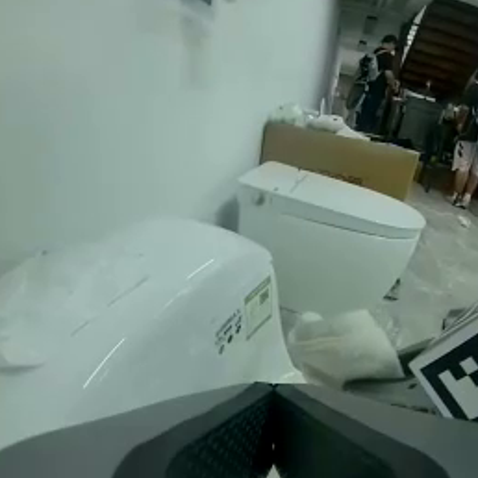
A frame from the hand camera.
Estimate the distance between the camera and the toilet near x=106, y=343. No need to be exact. 15 cm
Estimate the distance between the camera and the cloth near x=351, y=343. No need to be exact. 24 cm
Does the cloth near x=351, y=343 measure less than 19 cm from side to side? Yes or no? yes
